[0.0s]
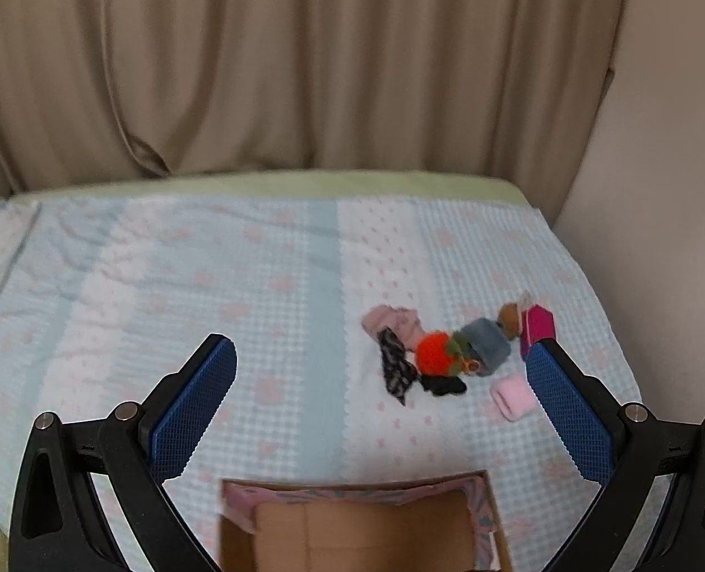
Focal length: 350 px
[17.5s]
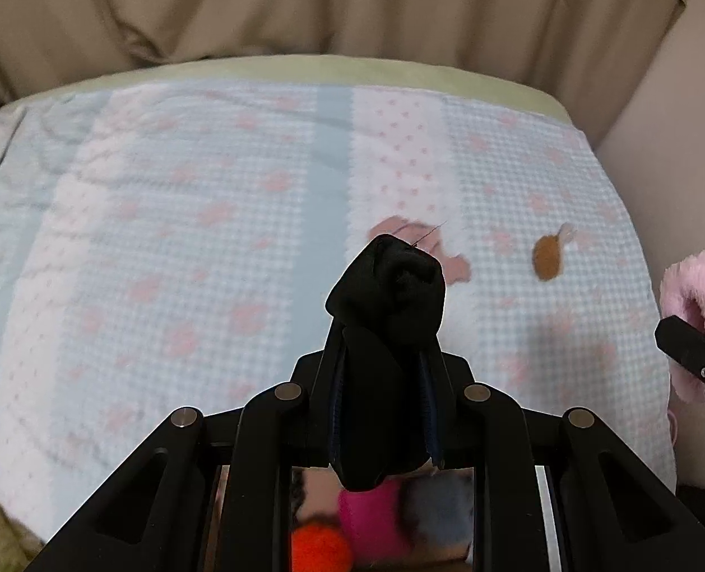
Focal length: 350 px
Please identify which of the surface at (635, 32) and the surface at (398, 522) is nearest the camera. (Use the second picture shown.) the surface at (398, 522)
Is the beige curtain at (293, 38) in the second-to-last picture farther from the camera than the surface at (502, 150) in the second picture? yes
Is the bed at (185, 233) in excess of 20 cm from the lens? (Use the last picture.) yes
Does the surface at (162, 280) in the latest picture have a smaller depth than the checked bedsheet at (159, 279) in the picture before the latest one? yes
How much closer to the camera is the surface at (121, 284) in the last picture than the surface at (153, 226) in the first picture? 39.6 cm
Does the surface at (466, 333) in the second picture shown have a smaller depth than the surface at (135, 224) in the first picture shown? yes
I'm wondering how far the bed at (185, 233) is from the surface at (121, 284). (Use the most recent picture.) 12.7 cm
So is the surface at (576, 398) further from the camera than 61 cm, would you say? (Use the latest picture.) no
